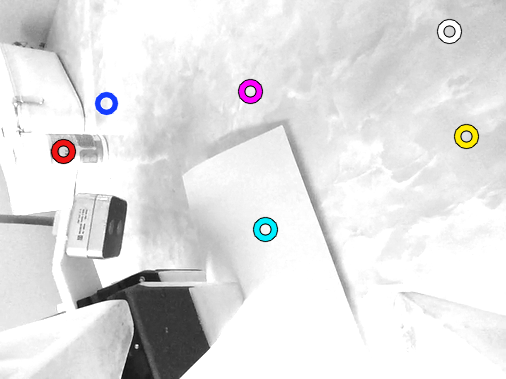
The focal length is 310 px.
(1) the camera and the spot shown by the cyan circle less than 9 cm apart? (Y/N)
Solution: N
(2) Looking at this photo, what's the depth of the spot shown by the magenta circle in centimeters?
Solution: 22.4
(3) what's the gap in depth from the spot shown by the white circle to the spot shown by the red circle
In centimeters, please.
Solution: 27.0
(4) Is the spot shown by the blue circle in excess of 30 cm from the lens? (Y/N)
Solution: Y
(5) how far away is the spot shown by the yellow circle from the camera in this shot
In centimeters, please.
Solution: 13.3
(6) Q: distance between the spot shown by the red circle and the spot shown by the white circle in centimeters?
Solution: 43.3
